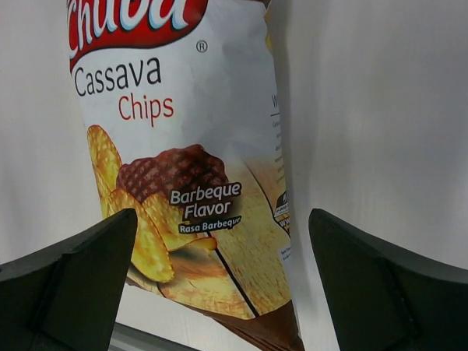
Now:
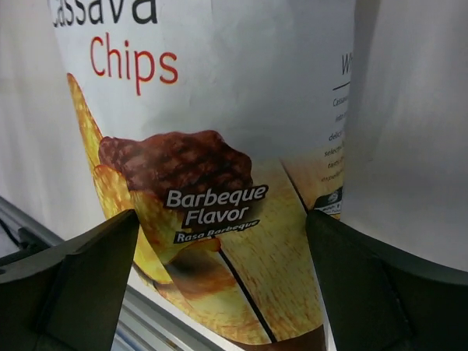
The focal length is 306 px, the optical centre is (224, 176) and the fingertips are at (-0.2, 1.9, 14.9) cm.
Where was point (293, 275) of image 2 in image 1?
[266, 263]
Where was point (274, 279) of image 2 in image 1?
[253, 268]
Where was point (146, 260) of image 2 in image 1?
[148, 265]
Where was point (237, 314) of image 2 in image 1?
[228, 295]
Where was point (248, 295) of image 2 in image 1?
[236, 282]
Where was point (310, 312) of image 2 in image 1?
[282, 290]
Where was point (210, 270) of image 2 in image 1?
[207, 262]
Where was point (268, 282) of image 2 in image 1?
[249, 271]
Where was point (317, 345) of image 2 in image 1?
[289, 315]
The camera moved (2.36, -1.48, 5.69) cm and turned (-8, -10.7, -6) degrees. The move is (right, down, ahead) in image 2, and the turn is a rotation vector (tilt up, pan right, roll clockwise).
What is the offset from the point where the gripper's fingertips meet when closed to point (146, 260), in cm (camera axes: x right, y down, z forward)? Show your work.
In image 1: (148, 265)
Lens distortion: small
Without the rotation = (148, 265) rotated by (8, 10.7, 6) degrees = (202, 213)
Parallax in x = 202 - 146 = 56 px
Pixels from centre = 202 - 224 = -22 px
Depth = (focal length * move right - pixels from centre * move ahead) / parallax = (306 * 2.36 - (-22) * 5.69) / 56 = (722.16 - (-125.18)) / 56 = 847.34 / 56 = 15.1 cm
Right of the camera = (x - centre x) * depth / focal length = (146 - 224) * 15.1 / 306 = -3.8 cm
Down from the camera = (y - centre y) * depth / focal length = (260 - 176) * 15.1 / 306 = 4.1 cm
From the fingertips = (right, down, depth) - fingertips = (-3.8, 4.1, 15.1) - (-0.2, 1.9, 14.9) = (-3.6, 2.2, 0.2) cm
Would closing now pinch that exact spot? maybe
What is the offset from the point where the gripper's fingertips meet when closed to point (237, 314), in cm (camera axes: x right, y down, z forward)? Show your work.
In image 1: (228, 295)
Lens distortion: small
Without the rotation = (228, 295) rotated by (8, 10.7, 6) degrees = (274, 252)
Parallax in y = 252 - 314 = -62 px
Pixels from centre = 252 - 176 = 76 px
Depth = (focal length * move down - pixels from centre * move ahead) / parallax = (306 * (-1.48) - 76 * 5.69) / (-62) = (-452.88 - 432.44) / (-62) = -885.32 / (-62) = 14.3 cm
Right of the camera = (x - centre x) * depth / focal length = (237 - 224) * 14.3 / 306 = 0.6 cm
Down from the camera = (y - centre y) * depth / focal length = (314 - 176) * 14.3 / 306 = 6.4 cm
From the fingertips = (right, down, depth) - fingertips = (0.6, 6.4, 14.3) - (-0.2, 1.9, 14.9) = (0.8, 4.5, -0.6) cm
Would closing now pinch that exact spot? no
